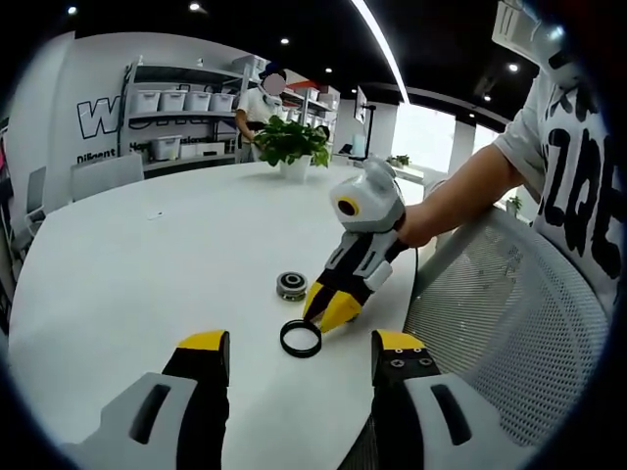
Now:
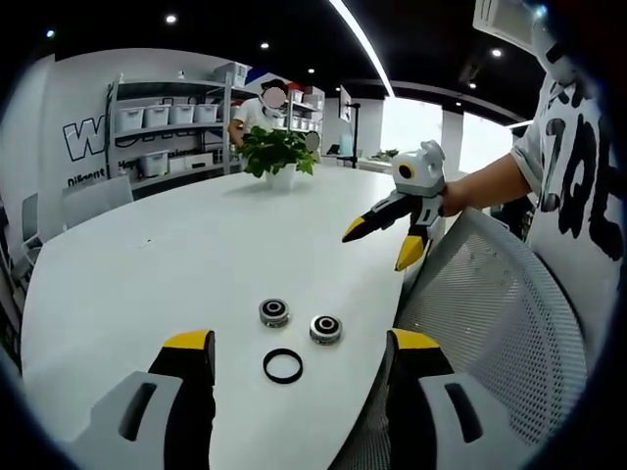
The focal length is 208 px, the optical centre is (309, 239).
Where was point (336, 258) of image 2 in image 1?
hidden
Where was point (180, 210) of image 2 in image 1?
[193, 189]
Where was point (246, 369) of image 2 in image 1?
[260, 341]
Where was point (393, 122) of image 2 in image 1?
[406, 128]
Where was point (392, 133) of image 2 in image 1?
[404, 139]
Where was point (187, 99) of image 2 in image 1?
[204, 87]
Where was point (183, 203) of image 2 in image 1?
[196, 184]
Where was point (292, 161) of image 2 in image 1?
[308, 153]
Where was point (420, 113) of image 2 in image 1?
[434, 121]
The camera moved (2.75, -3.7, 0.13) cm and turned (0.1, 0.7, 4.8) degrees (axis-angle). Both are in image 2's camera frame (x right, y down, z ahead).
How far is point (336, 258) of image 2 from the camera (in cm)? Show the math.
Match in image 1: hidden, so can't triangulate
Estimated depth ~ 43.3 cm
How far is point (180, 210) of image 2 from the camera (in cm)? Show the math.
Match in image 1: (193, 189)
Lens distortion: too large to triangulate
Estimated depth ~ 68.2 cm
